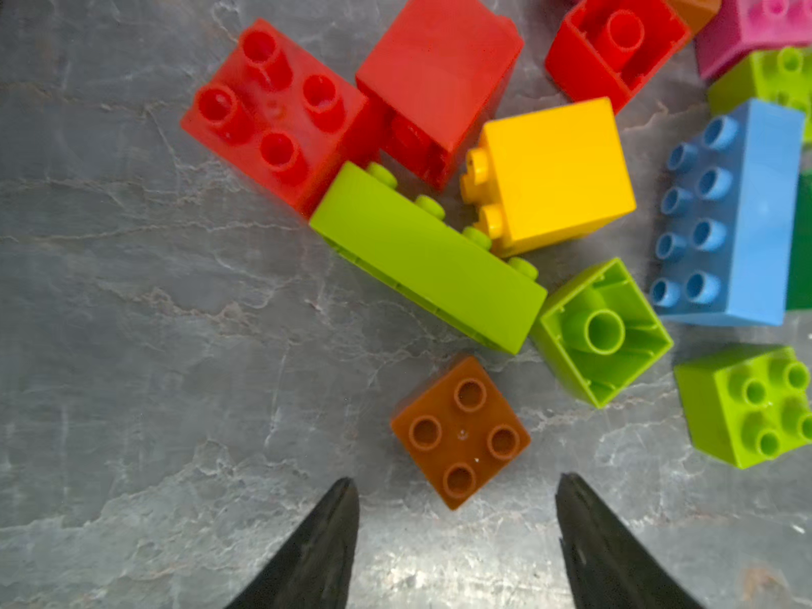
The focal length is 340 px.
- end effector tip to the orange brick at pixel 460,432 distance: 0.7 in.
